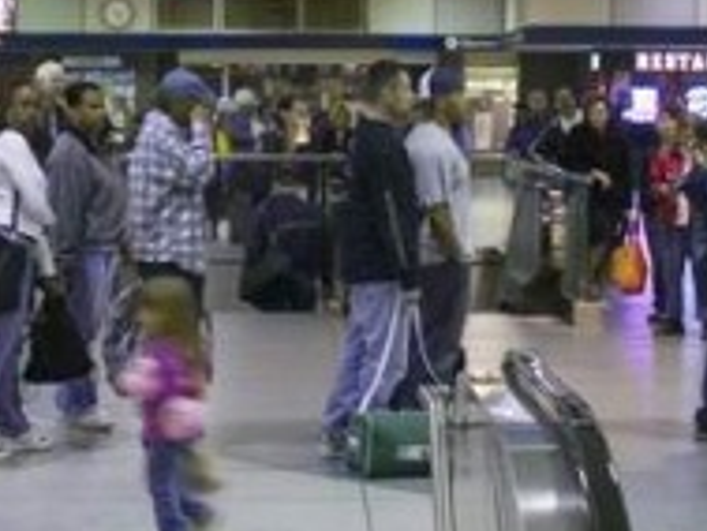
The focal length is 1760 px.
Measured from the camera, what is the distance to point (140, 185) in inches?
290

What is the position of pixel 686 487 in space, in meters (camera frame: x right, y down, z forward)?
(1.33, 0.89, 7.09)

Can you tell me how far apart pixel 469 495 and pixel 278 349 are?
6014mm

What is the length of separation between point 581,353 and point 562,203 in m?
1.98

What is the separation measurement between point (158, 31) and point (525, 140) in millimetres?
13986

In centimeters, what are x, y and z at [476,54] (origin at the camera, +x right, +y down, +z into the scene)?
(200, -343, 2836)

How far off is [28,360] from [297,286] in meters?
4.71

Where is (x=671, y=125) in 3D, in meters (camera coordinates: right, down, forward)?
(2.33, -1.03, 12.86)

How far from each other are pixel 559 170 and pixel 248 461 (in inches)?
212

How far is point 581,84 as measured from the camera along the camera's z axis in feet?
85.5

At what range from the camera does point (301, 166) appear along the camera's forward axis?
13.4 m

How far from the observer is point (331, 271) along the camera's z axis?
40.0 feet

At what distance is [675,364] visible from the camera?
402 inches

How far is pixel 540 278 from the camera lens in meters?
12.4

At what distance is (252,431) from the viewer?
8024mm

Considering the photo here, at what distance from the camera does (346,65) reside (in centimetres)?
2853

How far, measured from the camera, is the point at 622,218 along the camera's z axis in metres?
12.5

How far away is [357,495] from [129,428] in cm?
183
